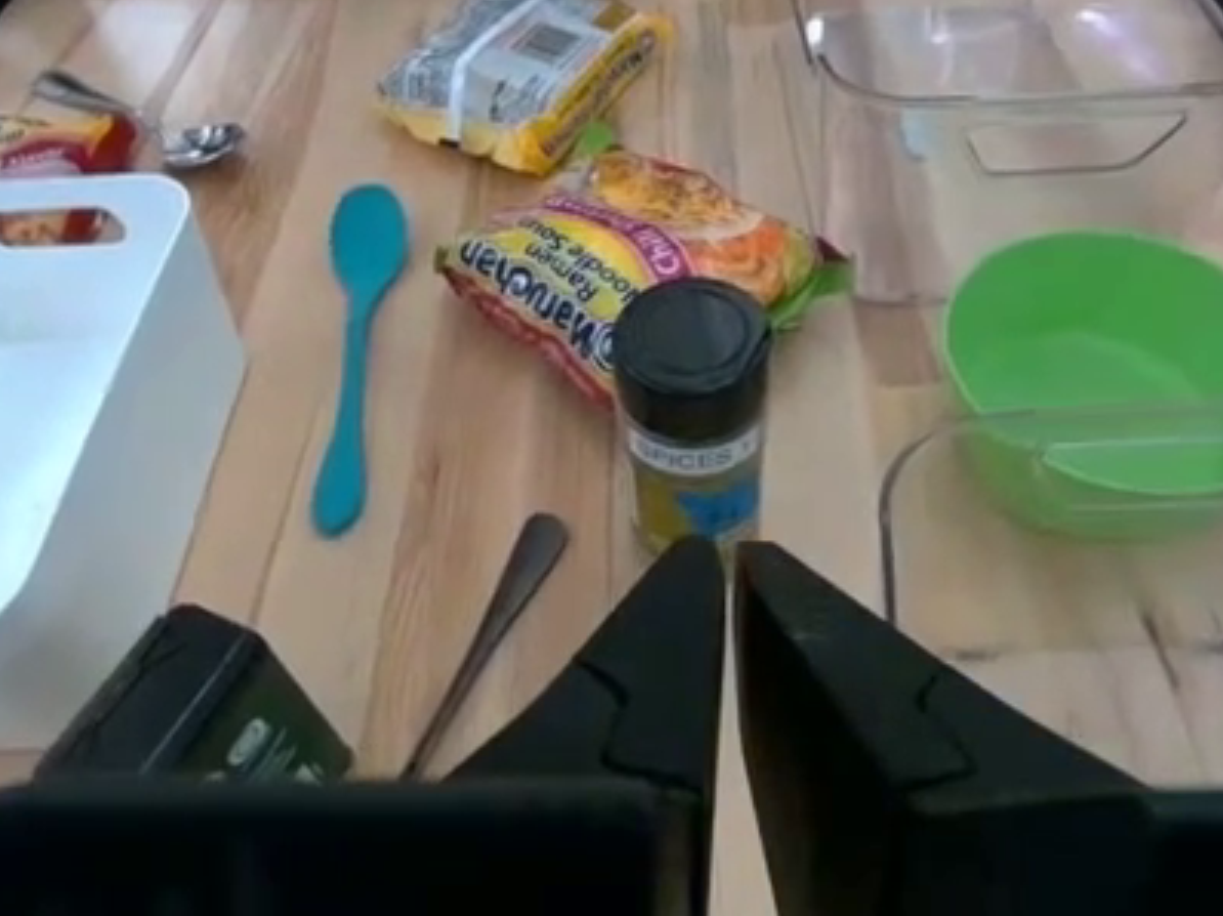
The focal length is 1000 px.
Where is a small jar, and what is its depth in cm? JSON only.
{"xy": [692, 330], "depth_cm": 27.3}
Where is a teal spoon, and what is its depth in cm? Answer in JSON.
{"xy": [367, 225], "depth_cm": 45.5}
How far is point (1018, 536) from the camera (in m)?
0.347
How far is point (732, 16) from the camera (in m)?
0.573
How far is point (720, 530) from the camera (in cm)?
31.5
